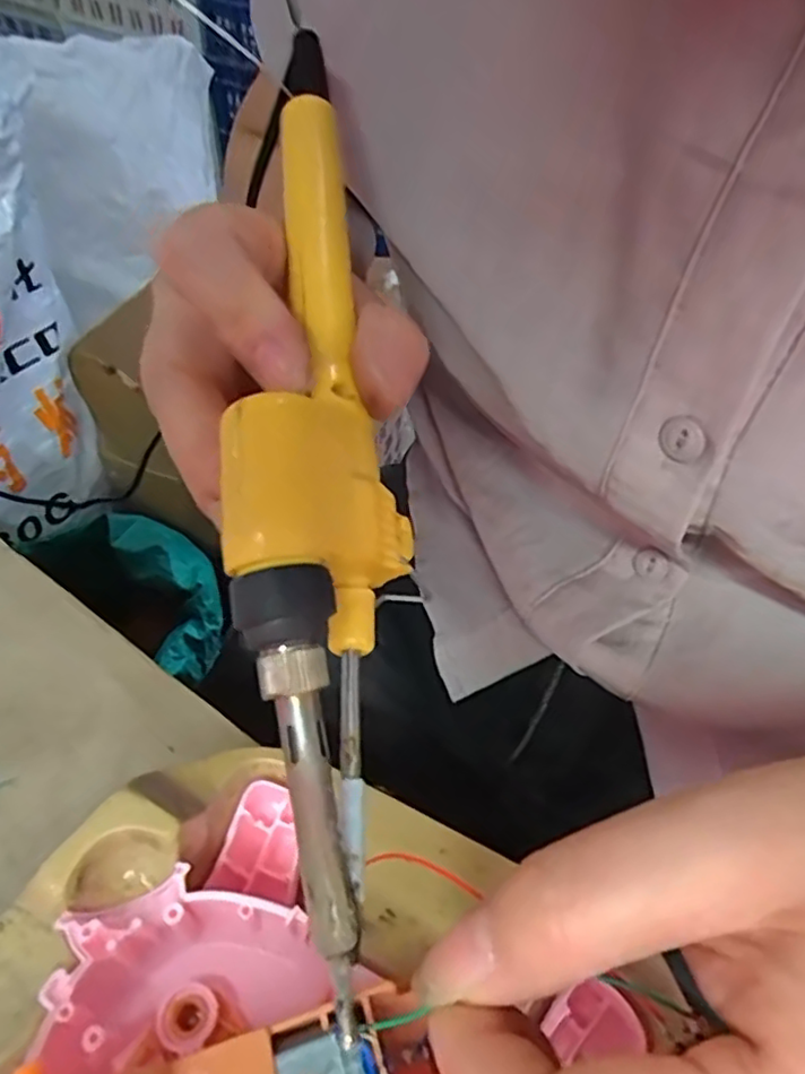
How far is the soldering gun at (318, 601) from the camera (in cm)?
15.4
